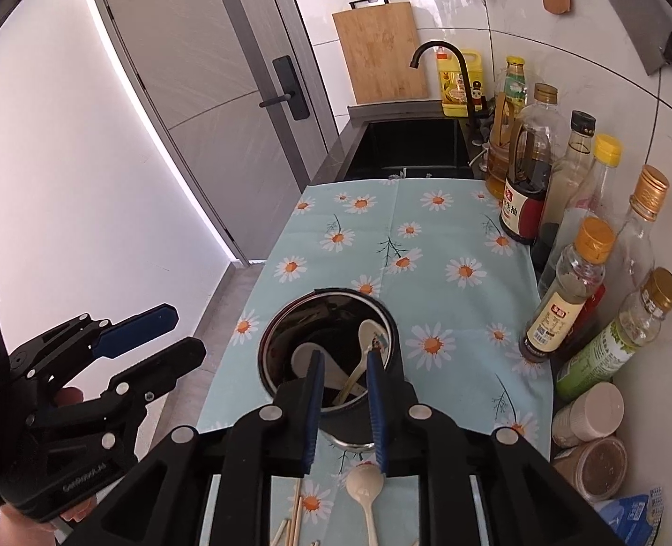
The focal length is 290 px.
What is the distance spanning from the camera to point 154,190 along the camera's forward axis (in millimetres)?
1287

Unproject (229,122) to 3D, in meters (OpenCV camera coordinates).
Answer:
(-0.478, -0.682, 1.105)

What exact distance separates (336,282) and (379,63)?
785 mm

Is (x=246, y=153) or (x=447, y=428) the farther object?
(x=246, y=153)

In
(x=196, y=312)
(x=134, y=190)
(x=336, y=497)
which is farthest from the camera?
(x=196, y=312)

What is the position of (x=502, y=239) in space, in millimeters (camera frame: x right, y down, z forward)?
(276, -59, 422)

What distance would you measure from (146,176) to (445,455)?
1.651 metres

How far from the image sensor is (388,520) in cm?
21.6

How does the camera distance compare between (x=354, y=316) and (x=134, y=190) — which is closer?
(x=354, y=316)

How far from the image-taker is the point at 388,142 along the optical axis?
92.1 centimetres

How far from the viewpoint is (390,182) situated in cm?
60.2

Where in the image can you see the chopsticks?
(295, 535)

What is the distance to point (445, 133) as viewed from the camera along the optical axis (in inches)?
32.97

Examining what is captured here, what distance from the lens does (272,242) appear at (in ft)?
5.599

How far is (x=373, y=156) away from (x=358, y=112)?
0.202 m

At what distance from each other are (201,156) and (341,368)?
4.656ft

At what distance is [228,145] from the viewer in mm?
1207

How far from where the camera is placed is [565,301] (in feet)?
0.668
